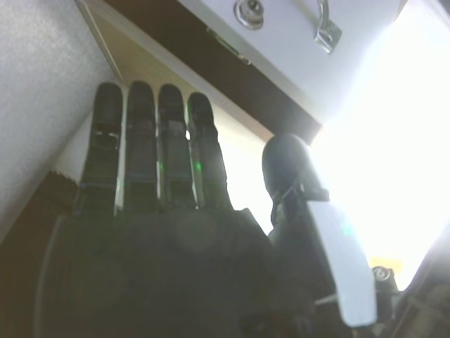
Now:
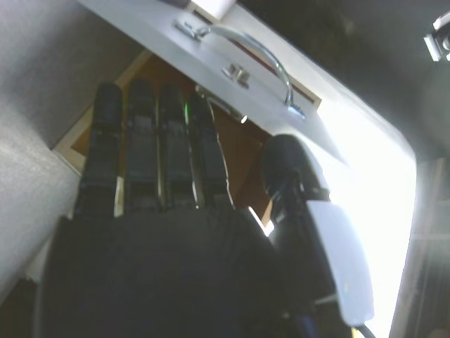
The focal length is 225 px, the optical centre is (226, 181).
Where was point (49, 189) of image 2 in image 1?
[69, 62]
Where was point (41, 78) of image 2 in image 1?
out of view
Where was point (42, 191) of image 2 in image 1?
[61, 62]
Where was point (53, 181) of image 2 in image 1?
[73, 51]
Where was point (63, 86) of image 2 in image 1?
out of view
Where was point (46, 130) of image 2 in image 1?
out of view
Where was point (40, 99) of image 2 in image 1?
out of view
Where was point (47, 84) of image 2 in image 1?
out of view
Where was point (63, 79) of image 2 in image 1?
out of view
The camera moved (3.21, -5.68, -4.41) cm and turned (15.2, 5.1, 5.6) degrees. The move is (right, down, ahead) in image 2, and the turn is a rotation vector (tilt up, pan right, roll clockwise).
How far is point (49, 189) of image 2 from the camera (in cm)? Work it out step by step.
In image 1: (69, 62)
Lens distortion: too large to triangulate
Estimated depth ≈ 27.8 cm
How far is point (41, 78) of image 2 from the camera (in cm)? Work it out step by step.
In image 1: out of view, so can't triangulate
Estimated depth ≈ 17.0 cm
